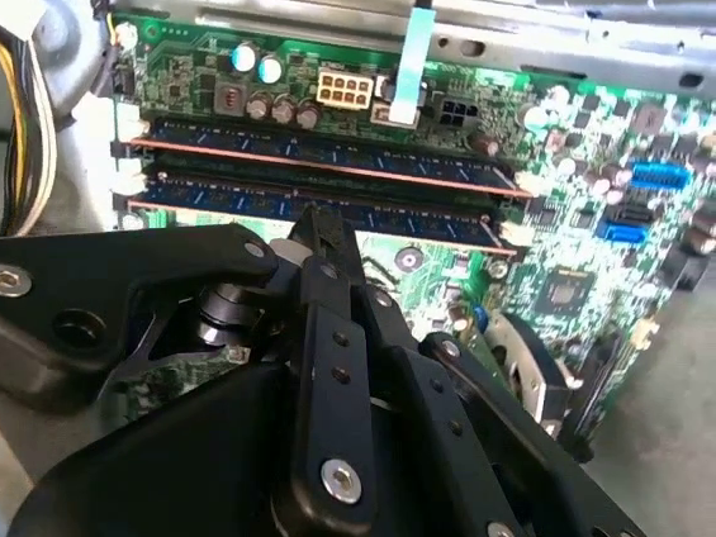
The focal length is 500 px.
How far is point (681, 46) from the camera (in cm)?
18.5
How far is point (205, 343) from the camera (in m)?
0.104
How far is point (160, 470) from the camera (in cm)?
6.0
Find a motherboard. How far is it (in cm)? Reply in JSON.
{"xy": [252, 131], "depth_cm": 18.1}
